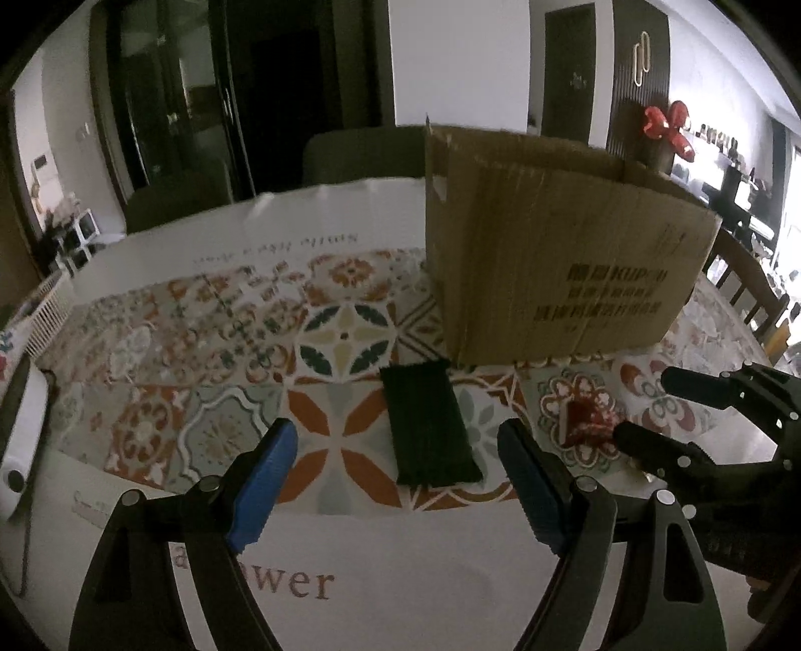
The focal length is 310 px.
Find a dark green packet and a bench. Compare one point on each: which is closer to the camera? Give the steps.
Dark green packet: pixel (428, 423), depth ≈ 19.2 cm
Bench: pixel (401, 576), depth ≈ 13.2 cm
Comparison: 13.2 < 19.2
Answer: bench
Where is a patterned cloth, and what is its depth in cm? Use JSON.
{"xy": [216, 351], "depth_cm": 25.5}
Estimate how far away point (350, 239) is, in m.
0.381
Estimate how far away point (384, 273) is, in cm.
32.1
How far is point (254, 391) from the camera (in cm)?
22.3
